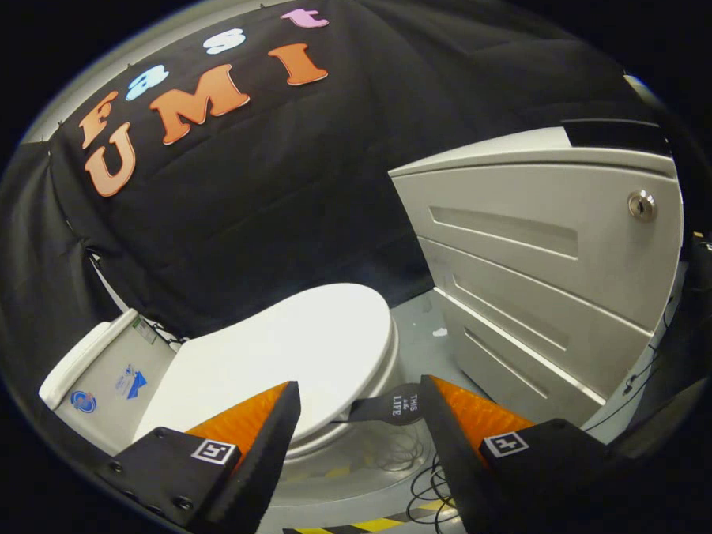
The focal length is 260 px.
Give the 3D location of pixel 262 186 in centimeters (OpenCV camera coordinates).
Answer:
(-37.0, -37.6, 94.5)

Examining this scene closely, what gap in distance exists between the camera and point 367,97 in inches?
31.95

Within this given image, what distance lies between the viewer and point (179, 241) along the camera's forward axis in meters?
0.987

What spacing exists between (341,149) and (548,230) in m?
0.923

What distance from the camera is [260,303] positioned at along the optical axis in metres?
1.257

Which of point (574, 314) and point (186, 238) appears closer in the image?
point (574, 314)

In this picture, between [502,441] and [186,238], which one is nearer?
[502,441]

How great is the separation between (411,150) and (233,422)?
112.0cm

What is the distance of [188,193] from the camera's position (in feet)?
2.897

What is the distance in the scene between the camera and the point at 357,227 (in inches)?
44.13

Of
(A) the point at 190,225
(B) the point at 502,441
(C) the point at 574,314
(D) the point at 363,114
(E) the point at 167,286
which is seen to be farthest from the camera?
(E) the point at 167,286

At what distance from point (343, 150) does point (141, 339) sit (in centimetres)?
96.2

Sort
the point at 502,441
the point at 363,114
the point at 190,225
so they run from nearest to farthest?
the point at 502,441, the point at 363,114, the point at 190,225

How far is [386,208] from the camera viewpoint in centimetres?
109.5

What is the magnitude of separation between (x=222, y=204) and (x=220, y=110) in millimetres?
465

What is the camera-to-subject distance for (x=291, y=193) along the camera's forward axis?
0.986 meters

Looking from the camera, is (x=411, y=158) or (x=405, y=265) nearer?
(x=411, y=158)

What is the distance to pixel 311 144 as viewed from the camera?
0.889m

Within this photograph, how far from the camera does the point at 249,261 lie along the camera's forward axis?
1.117 meters

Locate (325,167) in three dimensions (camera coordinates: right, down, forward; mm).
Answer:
(-118, -455, 952)

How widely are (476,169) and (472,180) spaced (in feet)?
0.059

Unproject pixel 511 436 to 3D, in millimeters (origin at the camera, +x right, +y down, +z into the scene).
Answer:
(56, 68, 60)

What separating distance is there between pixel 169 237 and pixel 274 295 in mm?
623
